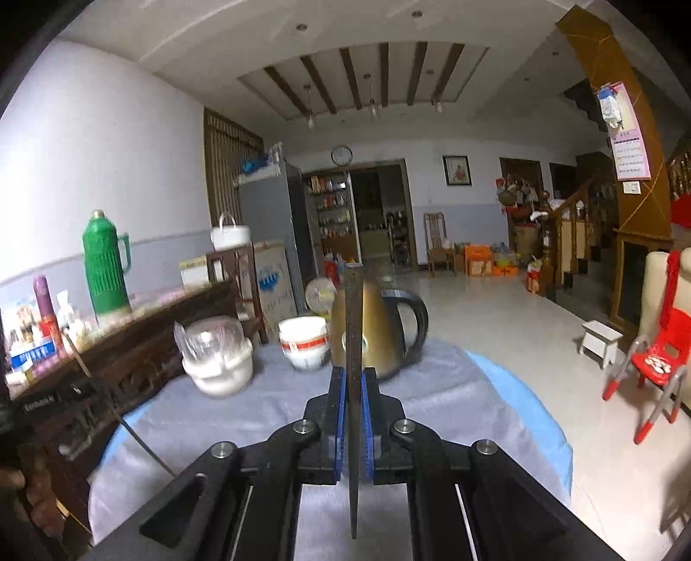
Question: Estimate how far from the lens the spot at pixel (287, 175) is.
Answer: The camera is 2.73 meters from the spot at pixel (287, 175).

Question: How far off is the spot at pixel (277, 203) from whoever took this picture?
Answer: Looks like 2.77 meters.

Question: Now determine: the spot at pixel (465, 278) or the spot at pixel (379, 235), which is farther from the camera?
Answer: The more distant is the spot at pixel (379, 235).

Question: What's the z-distance of the spot at pixel (451, 156) from the camera?
Answer: The spot at pixel (451, 156) sits about 3.97 meters away.

Question: Find the distance between the spot at pixel (482, 166) and the camera.
Answer: Around 3.94 meters.

Question: How far away from the viewer does the spot at pixel (332, 166) sit?
Answer: Close to 4.26 meters.

